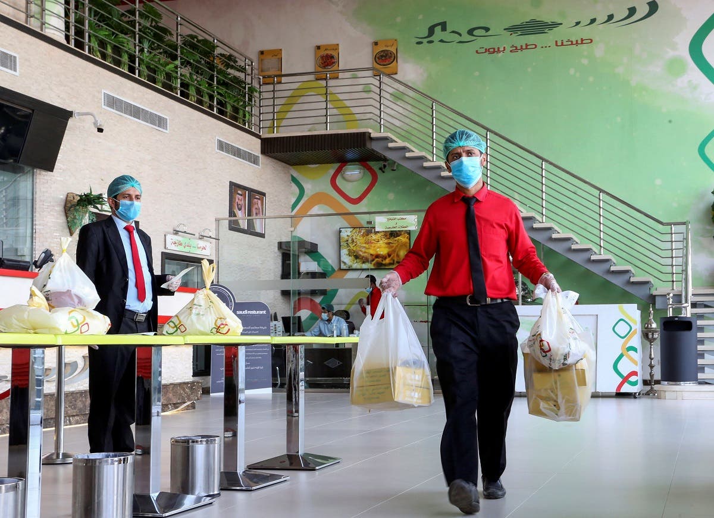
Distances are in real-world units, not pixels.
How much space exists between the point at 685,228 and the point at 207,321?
9.35 metres

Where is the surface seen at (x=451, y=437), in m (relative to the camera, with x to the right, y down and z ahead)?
(0.37, 0.70, 3.29)

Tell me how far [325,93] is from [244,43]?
5.64 feet

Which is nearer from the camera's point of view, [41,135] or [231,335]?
[231,335]

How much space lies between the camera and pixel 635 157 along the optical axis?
12430mm

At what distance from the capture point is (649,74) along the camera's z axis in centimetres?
1246

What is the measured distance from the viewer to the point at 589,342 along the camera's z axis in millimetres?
3434

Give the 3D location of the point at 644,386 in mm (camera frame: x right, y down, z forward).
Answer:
(4115, 1825, 12047)

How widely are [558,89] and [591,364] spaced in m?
10.2

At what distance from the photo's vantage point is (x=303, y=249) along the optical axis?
426 inches

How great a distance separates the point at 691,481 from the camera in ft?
12.9

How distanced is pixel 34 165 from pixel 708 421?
6490mm

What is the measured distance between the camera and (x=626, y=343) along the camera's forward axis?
956cm

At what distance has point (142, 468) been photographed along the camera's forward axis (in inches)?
129

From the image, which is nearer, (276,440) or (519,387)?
(276,440)

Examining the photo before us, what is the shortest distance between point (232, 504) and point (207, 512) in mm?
183

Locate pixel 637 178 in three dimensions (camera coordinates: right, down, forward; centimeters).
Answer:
(414, -120, 1241)

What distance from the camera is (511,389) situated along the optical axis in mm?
3459

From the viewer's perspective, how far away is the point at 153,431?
128 inches

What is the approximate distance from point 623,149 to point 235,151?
5726mm

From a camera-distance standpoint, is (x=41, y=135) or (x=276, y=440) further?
(x=41, y=135)

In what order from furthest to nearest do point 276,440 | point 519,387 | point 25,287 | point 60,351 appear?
point 519,387 → point 25,287 → point 276,440 → point 60,351

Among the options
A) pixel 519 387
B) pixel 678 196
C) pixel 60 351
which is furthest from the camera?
pixel 678 196
